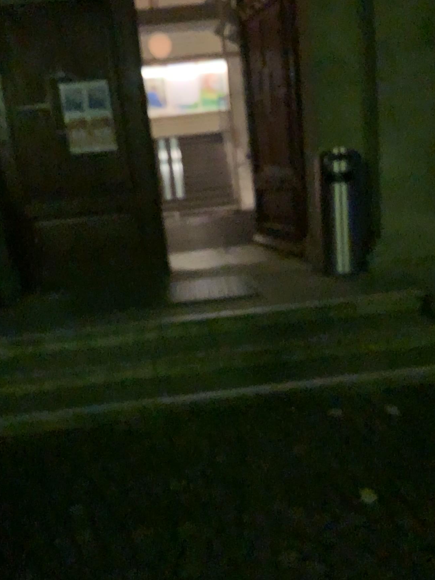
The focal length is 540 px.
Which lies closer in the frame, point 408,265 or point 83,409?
point 83,409

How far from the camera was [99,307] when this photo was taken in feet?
14.9

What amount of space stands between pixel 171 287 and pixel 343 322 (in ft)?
5.17

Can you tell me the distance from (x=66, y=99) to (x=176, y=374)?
9.53ft

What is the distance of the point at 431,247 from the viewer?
14.9 ft

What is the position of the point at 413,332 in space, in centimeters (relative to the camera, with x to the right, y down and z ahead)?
(135, 29, 373)

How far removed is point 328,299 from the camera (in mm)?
4184

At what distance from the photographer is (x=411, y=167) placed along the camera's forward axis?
455cm

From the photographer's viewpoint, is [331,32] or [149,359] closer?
[149,359]

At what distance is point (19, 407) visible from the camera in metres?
3.47

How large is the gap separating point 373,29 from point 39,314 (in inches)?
142

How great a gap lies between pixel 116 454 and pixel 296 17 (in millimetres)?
3839

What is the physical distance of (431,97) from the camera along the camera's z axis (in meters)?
4.45

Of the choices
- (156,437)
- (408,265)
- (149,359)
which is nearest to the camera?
(156,437)

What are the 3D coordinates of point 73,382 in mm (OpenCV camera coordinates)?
(-952, 612, 3619)

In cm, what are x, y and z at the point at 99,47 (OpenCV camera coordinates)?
(-107, -219, 489)

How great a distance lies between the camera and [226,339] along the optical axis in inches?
153

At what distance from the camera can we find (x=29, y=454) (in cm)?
304

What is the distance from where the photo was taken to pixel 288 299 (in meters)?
4.26

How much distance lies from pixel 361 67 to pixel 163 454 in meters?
3.62

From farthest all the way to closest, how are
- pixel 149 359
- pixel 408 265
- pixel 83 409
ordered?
pixel 408 265 → pixel 149 359 → pixel 83 409

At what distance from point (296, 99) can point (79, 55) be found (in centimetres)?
201
